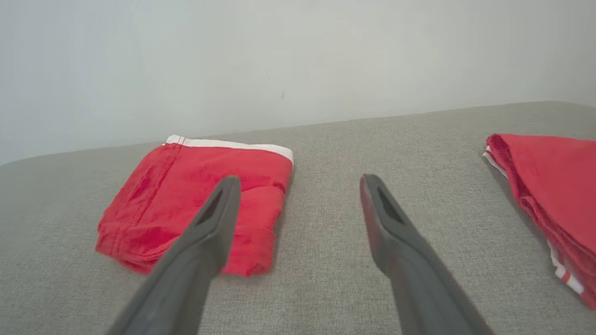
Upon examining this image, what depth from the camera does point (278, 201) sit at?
0.881 feet

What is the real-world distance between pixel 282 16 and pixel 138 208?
40.4 cm

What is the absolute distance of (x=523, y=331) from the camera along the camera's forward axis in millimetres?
170

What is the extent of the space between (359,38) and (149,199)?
0.427 meters

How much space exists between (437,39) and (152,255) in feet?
1.739

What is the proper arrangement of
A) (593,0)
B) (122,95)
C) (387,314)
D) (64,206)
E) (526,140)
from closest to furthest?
(387,314)
(526,140)
(64,206)
(593,0)
(122,95)

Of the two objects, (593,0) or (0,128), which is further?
(0,128)

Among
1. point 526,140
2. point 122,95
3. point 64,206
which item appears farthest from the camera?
point 122,95

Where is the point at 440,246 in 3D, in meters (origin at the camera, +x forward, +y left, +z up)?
(0.226, -0.111, -0.061)

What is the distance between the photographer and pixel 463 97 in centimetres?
55.0

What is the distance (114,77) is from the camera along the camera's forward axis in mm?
616

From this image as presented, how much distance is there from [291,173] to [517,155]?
21.1 centimetres

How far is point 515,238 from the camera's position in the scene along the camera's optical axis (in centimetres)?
22.0

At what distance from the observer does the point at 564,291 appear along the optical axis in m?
0.182

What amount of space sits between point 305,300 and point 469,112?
35.7 centimetres

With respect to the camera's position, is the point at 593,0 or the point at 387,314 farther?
the point at 593,0

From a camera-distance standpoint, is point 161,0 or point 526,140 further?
point 161,0

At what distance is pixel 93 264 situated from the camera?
274 mm

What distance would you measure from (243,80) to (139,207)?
379 mm

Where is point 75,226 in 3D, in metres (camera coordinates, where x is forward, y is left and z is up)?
(0.322, 0.237, -0.064)

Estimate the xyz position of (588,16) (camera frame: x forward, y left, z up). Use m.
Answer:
(0.455, -0.474, 0.247)

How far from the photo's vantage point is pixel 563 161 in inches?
9.58

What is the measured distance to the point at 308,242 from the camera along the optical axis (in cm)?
25.0
